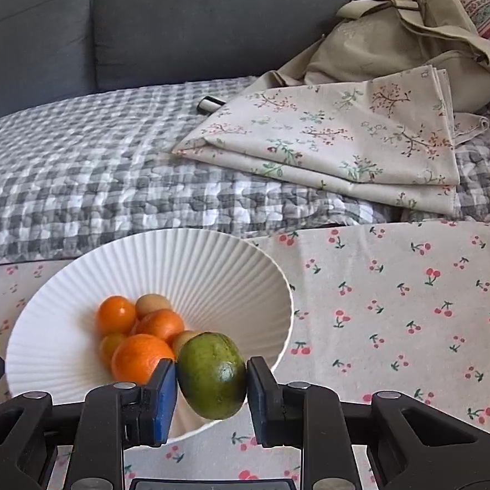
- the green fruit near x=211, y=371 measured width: 2.3 centimetres
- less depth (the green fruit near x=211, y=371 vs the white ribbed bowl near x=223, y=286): the green fruit
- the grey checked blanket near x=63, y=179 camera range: 46.0 centimetres
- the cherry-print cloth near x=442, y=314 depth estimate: 27.8 centimetres
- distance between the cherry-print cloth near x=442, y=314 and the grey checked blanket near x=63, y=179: 41.9 centimetres
